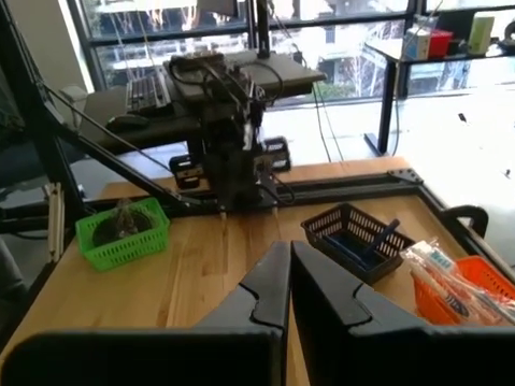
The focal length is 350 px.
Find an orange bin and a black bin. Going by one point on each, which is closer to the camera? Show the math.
Orange bin: at (480, 272), depth ~ 48.8 cm
Black bin: at (343, 224), depth ~ 65.9 cm
Compare the depths: 48.8 < 65.9
Answer: orange bin
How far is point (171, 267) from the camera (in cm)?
61.7
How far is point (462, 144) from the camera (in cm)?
298.3
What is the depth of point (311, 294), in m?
0.078
